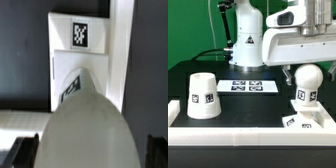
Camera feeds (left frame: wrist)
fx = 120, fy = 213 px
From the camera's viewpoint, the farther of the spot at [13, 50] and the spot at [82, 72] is the spot at [13, 50].
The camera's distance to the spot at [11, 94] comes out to 0.188 metres.
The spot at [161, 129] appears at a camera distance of 0.227 metres.
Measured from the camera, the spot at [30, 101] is 0.194 metres away.
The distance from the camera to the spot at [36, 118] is 0.186 metres.
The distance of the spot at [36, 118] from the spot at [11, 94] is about 0.047 metres.
